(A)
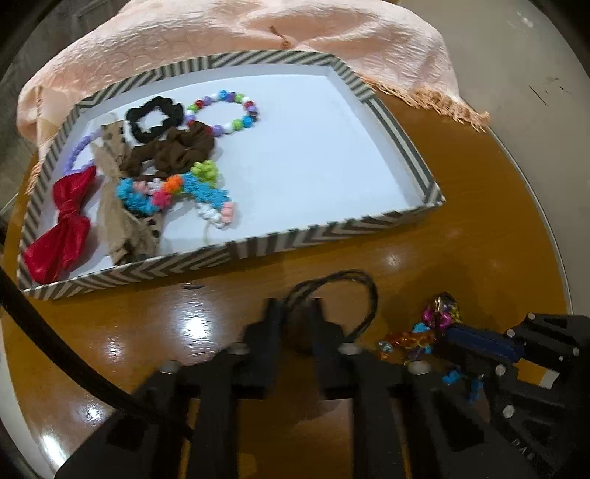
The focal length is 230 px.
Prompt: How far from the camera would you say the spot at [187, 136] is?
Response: 5.4 inches

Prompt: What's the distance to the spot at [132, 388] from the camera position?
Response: 3.7 inches

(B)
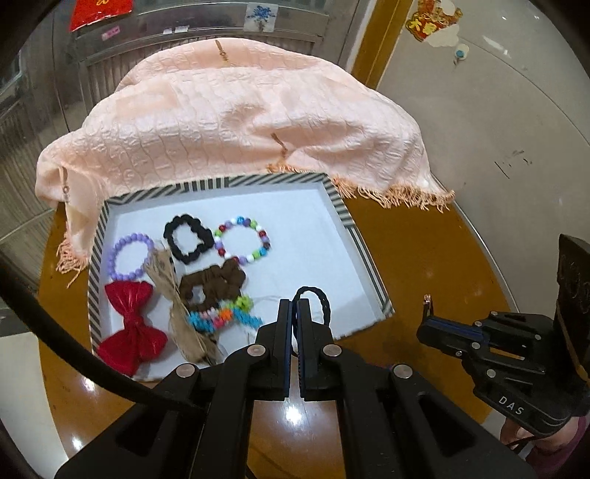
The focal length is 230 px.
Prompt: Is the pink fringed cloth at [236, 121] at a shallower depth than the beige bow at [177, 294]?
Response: no

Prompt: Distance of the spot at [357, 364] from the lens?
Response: 2.7 inches

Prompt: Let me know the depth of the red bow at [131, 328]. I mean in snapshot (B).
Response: 6.8 inches

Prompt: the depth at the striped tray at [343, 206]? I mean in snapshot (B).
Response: 12.0 inches

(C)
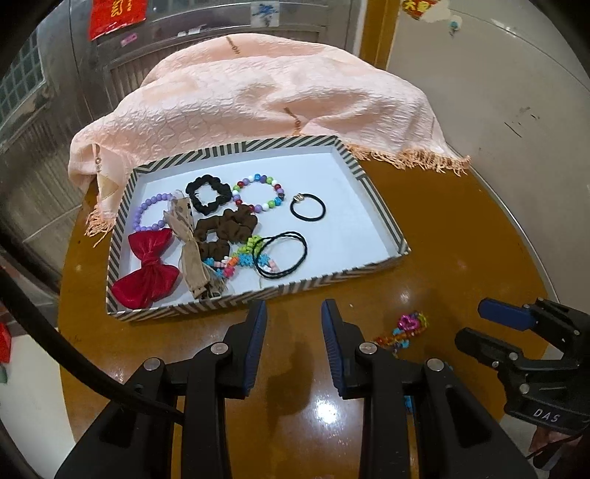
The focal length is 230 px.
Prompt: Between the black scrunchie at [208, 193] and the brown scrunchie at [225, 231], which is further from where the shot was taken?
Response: the black scrunchie

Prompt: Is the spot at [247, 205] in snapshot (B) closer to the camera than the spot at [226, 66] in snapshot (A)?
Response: no

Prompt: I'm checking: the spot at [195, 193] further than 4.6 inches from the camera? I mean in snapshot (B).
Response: yes

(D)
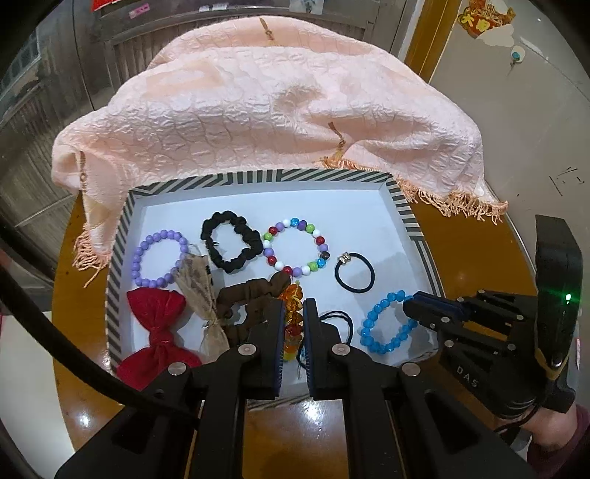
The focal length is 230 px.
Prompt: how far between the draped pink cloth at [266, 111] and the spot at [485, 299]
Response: 11.7 inches

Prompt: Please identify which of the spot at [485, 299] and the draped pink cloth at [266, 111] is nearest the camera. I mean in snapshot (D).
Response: the spot at [485, 299]

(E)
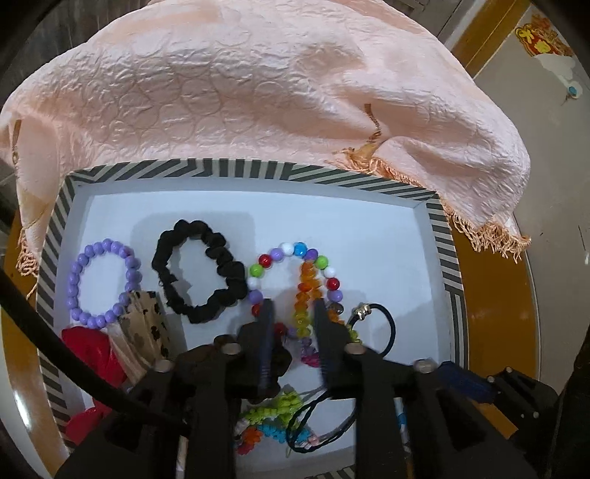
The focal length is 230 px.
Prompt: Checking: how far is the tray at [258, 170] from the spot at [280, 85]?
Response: 2.6 inches

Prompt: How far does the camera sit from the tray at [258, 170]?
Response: 5.9 inches

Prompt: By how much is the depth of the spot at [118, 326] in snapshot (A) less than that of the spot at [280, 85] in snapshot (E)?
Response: 0.9 inches

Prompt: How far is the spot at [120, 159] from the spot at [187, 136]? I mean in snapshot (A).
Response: 2.1 inches

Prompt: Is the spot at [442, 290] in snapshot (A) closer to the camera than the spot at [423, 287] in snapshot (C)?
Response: yes

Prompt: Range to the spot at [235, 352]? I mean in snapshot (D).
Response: 3.0 inches

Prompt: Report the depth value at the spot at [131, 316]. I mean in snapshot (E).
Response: 3.6 inches

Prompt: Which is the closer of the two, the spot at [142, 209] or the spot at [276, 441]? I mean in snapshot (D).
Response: the spot at [276, 441]

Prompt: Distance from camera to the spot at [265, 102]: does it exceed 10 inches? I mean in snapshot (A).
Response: no

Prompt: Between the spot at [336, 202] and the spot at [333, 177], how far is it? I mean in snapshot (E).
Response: 1.2 inches

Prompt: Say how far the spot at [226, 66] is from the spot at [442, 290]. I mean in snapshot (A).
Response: 12.2 inches

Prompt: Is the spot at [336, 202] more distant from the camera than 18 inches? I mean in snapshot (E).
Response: no

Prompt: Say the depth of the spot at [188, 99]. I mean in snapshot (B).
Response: 10.1 inches

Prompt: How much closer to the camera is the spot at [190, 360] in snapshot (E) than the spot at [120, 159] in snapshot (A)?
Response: 1.7 inches

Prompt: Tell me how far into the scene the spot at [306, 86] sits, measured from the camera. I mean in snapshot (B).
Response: 12.8 inches

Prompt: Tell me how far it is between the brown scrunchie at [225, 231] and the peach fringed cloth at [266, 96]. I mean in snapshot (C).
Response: 10.7 inches

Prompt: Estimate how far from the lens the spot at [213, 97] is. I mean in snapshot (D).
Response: 7.7 inches

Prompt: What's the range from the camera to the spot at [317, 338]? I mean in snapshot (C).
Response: 8.1 inches

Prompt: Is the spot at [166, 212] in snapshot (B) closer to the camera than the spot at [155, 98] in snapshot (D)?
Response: no

